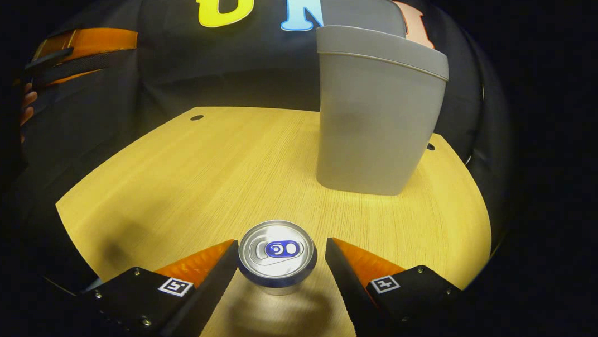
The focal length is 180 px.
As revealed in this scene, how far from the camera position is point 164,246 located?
191 millimetres

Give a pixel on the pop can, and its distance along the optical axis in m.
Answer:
(277,250), 0.125 m

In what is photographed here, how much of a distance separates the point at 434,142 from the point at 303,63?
0.573 metres

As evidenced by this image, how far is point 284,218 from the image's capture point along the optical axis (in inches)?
10.32

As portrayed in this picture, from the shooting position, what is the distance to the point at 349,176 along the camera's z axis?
0.294 meters

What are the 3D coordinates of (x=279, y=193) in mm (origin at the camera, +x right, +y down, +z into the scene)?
(-33, 49, 302)

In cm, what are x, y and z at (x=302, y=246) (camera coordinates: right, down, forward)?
(0.4, 7.1, 12.8)

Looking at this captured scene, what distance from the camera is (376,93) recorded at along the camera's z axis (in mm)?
188

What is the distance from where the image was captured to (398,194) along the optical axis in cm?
30.5

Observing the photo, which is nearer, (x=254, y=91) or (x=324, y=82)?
(x=324, y=82)

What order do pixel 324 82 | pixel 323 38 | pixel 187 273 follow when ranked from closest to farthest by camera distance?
1. pixel 187 273
2. pixel 323 38
3. pixel 324 82

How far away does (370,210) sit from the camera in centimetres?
27.8

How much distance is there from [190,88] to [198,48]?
0.209 metres

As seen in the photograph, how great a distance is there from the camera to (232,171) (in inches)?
13.37

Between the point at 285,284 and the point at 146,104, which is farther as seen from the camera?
the point at 146,104

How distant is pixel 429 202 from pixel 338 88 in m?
0.308

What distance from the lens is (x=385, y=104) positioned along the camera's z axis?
0.639ft

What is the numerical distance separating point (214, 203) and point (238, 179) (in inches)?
2.87
